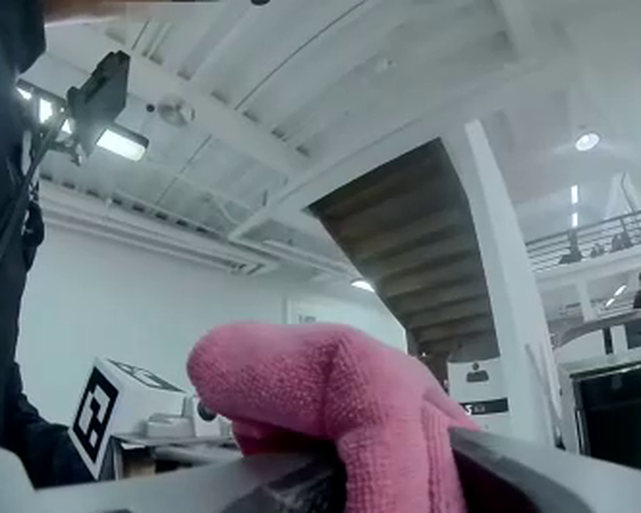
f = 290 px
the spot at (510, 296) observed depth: 118 centimetres
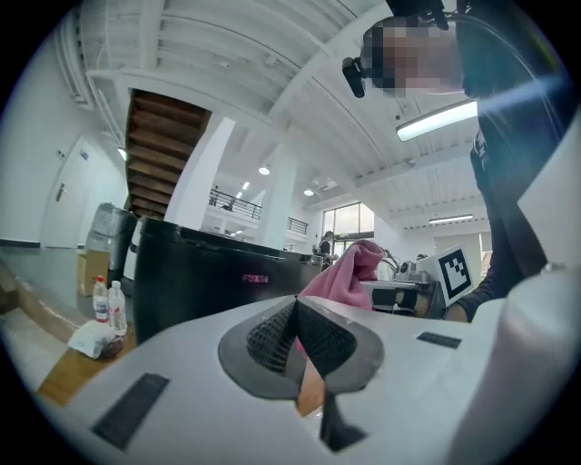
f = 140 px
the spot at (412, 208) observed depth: 293 centimetres
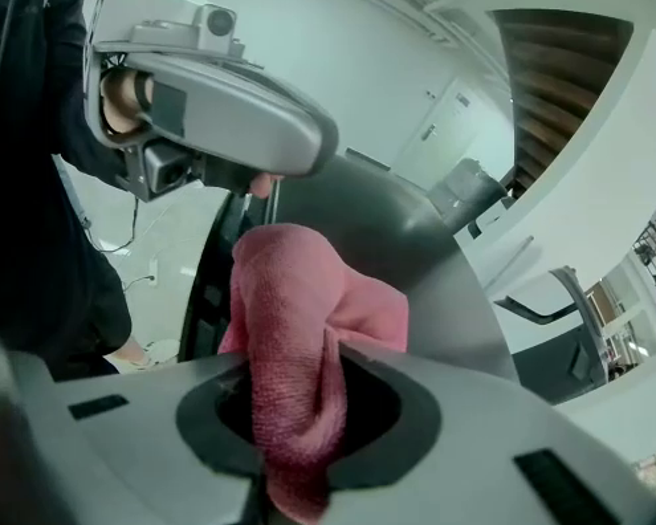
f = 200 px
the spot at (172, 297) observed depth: 116 centimetres
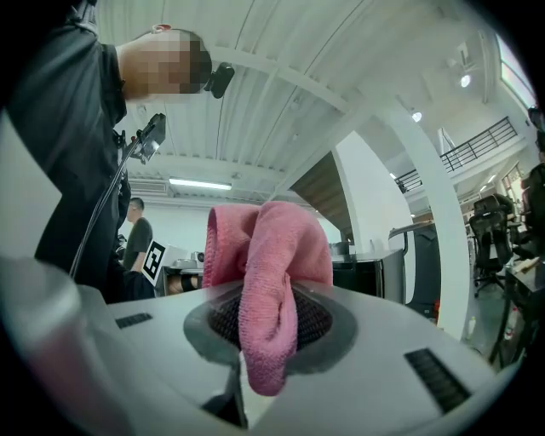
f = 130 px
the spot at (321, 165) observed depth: 222 centimetres
